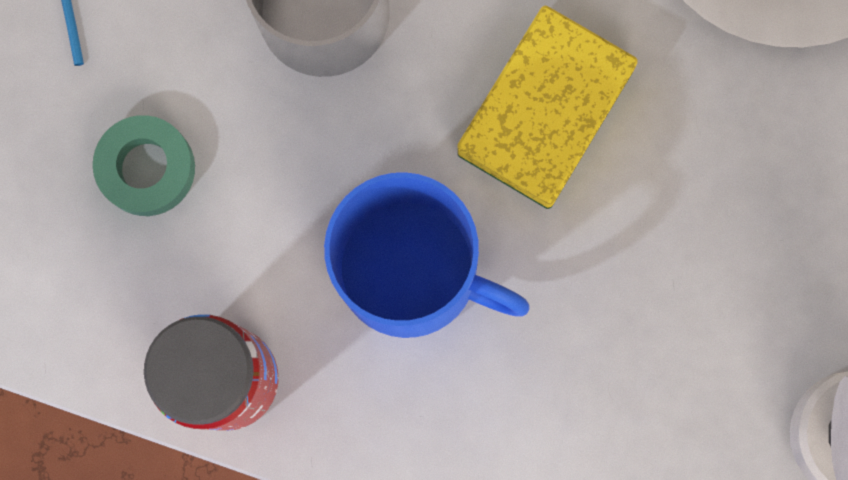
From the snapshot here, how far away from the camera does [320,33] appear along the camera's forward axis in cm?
103.0

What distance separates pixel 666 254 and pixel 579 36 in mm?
147

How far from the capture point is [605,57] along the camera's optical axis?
1000 millimetres

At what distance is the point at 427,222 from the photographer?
3.325 feet

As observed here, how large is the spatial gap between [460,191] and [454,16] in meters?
0.114

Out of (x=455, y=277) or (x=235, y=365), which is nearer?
(x=235, y=365)

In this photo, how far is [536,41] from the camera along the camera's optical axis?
3.289ft

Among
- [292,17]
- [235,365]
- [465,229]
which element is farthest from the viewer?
[292,17]

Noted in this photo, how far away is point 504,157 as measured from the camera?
994 millimetres

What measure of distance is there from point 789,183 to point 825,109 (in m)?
0.053

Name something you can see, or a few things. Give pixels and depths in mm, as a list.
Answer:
- jar (210,374): 885 mm
- sponge (546,107): 997 mm

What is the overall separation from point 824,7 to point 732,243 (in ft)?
0.529

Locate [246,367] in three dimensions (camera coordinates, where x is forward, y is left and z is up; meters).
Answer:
(0.885, 0.098, -0.070)

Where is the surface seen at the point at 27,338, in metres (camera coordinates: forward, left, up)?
(1.013, 0.250, -0.062)

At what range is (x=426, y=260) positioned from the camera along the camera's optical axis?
3.315ft

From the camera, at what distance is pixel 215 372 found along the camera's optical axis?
0.885 meters

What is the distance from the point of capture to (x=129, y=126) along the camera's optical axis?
1.010m
